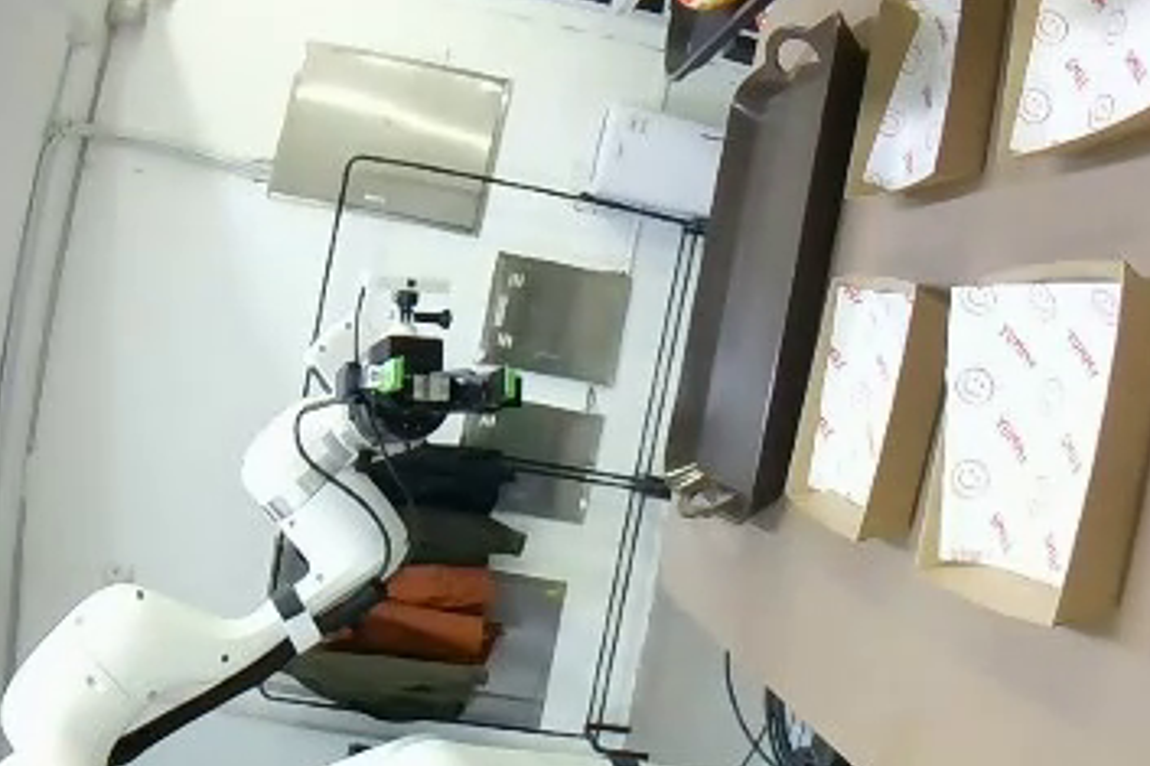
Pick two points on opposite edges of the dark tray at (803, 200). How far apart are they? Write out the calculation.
True size ≈ 40.1 cm
Opposite edges: (719, 512), (807, 32)
Size in pixels = √((807 - 719)² + (512 - 32)²) = 488 px
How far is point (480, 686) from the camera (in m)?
4.403
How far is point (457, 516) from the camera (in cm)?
401.8
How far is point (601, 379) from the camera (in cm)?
445.6
